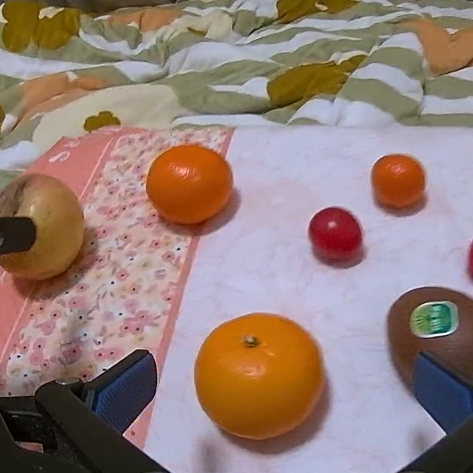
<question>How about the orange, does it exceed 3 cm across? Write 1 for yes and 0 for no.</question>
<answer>1</answer>
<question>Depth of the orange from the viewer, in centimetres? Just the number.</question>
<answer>17.7</answer>
